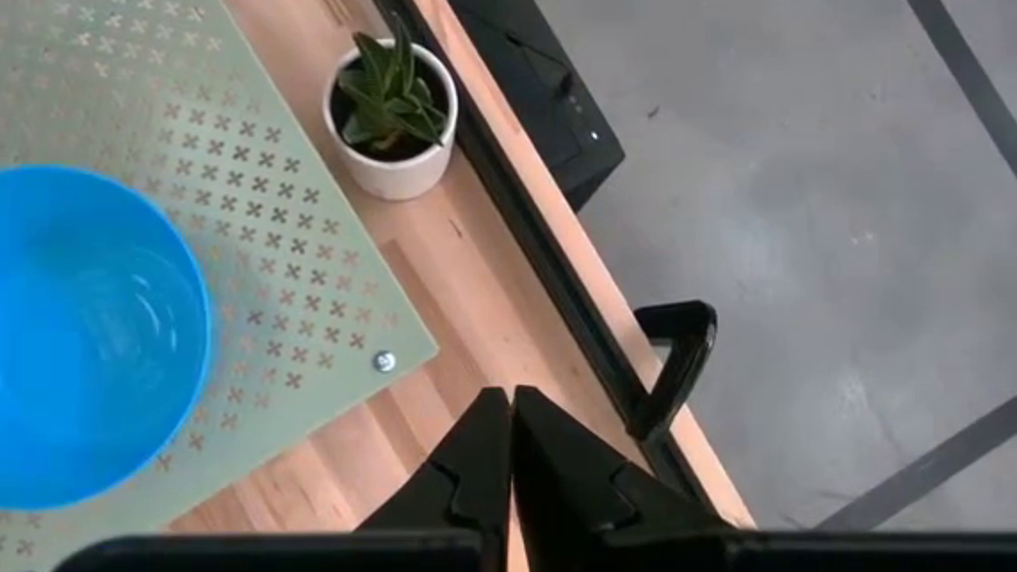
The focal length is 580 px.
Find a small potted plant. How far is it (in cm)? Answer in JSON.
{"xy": [390, 95], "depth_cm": 31.6}
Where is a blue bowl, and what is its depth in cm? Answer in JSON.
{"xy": [47, 307], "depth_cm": 23.9}
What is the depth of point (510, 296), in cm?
39.4
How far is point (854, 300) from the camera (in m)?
1.277
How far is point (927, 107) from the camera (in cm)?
131.0
